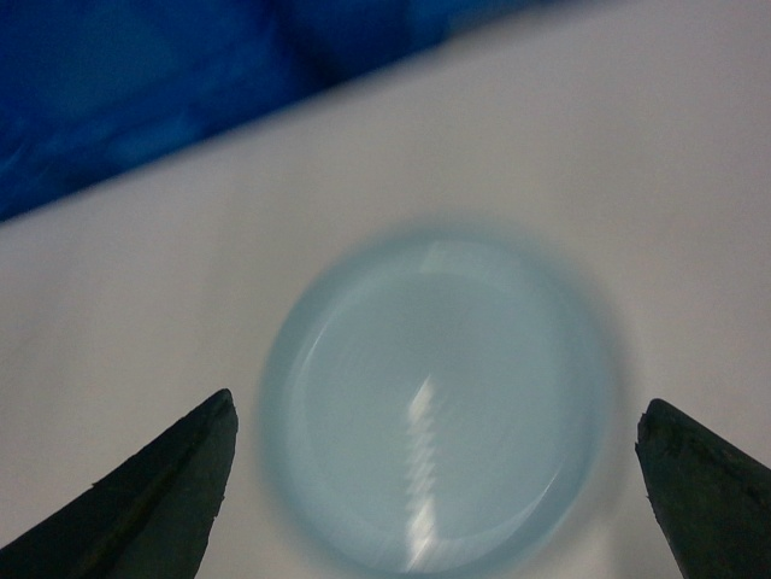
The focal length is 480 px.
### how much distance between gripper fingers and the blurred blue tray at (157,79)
17.3 in in a straight line.

